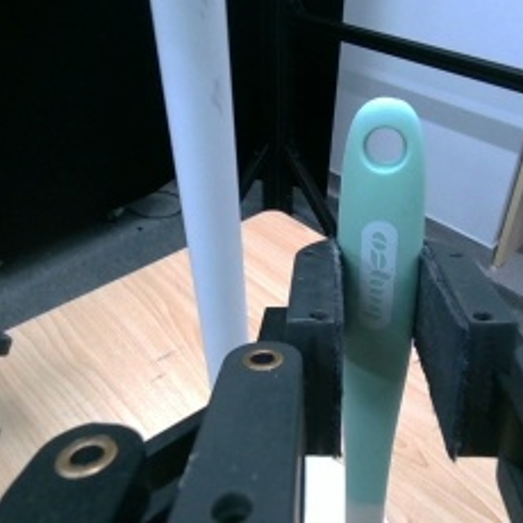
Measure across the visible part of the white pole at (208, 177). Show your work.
Physical span ≈ 1.9 cm
Edge pixels: (177, 182), (238, 173)
Span in the image = √((238 - 177)² + (182 - 173)²) = 62 px
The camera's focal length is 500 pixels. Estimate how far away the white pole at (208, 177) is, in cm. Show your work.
Depth = focal length × physical span / span in the image = 500 × 1.9 / 62 = 15.3 cm
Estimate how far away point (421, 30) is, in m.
1.45
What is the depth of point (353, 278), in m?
0.10
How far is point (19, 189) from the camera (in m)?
1.32
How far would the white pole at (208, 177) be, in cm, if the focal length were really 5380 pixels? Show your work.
Depth = focal length × physical span / span in the image = 5380 × 1.9 / 62 = 164.9 cm
